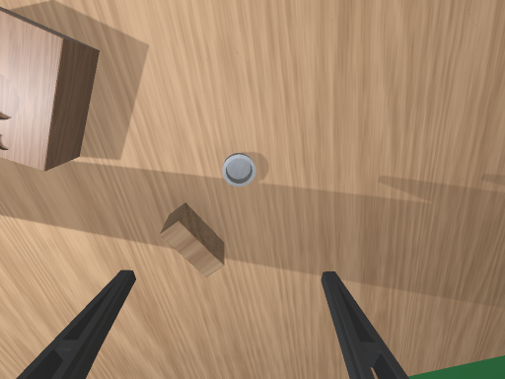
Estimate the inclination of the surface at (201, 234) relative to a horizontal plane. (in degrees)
90 degrees
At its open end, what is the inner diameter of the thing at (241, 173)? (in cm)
3 centimeters
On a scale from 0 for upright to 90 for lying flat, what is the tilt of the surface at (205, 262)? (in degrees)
90 degrees
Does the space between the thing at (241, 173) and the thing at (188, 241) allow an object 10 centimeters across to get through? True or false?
false
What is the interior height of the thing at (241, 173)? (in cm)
1 centimeter
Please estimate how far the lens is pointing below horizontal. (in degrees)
67 degrees
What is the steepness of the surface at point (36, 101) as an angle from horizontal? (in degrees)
0 degrees
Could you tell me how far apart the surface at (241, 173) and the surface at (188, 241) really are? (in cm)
9 centimeters
